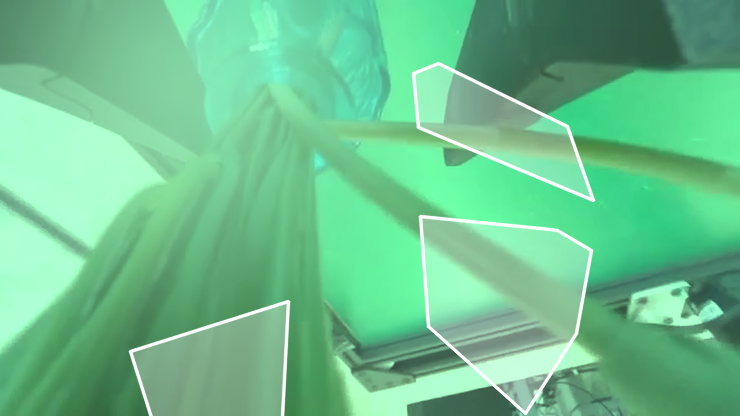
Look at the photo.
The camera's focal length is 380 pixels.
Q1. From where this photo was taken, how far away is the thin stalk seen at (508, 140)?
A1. 0.080 metres

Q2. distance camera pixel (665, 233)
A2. 0.309 metres

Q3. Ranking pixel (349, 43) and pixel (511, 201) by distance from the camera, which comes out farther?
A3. pixel (511, 201)

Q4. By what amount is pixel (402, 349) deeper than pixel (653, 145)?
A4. 0.139 metres

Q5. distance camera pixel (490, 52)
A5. 0.074 metres

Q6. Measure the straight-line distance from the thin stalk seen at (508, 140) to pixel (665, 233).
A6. 0.316 metres

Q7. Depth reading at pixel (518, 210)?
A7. 0.282 metres

